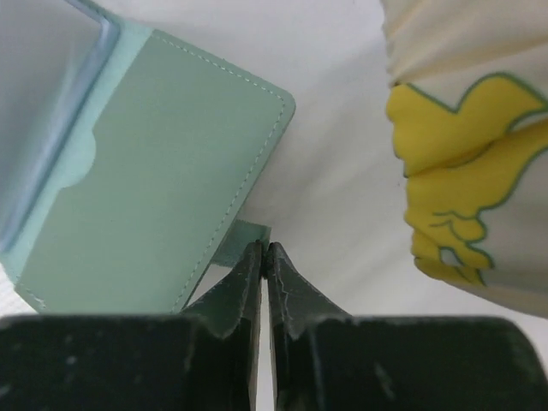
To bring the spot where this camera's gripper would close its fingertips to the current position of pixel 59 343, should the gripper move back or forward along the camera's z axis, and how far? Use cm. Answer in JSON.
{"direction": "back", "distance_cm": 11.8}

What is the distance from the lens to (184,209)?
15.3 cm

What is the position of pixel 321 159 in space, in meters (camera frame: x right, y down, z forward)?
(0.022, -0.021, 0.172)

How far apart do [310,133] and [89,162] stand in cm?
9.7

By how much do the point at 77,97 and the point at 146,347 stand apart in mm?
152

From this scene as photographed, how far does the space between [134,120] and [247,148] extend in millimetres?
48

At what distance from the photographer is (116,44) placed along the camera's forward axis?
14.4 centimetres

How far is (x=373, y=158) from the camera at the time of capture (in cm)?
18.0

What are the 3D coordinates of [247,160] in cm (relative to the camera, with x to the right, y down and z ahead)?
(-1.1, -1.8, 15.1)

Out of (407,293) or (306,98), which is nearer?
(306,98)

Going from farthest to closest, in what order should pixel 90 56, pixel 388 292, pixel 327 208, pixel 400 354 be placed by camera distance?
1. pixel 388 292
2. pixel 327 208
3. pixel 90 56
4. pixel 400 354

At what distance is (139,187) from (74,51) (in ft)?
0.19

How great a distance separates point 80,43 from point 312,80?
3.76 inches

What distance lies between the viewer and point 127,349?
31 millimetres

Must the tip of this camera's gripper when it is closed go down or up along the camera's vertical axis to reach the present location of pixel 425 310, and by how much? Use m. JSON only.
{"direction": "down", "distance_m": 0.042}

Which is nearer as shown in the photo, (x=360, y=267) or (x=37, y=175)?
(x=37, y=175)

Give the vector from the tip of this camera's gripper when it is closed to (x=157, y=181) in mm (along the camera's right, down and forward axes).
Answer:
(-45, -27, 4)

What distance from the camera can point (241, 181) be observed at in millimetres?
147

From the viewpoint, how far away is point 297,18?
155mm

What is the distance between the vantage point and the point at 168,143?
0.501 feet

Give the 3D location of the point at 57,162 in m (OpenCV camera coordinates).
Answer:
(-0.094, -0.019, 0.159)

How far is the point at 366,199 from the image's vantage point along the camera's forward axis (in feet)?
0.60

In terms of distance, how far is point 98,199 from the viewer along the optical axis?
0.15m

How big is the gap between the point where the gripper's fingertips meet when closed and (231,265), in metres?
0.03

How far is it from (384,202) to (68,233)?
14.7cm

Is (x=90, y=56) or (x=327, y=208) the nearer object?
(x=90, y=56)

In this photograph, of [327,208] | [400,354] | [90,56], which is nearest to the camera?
[400,354]
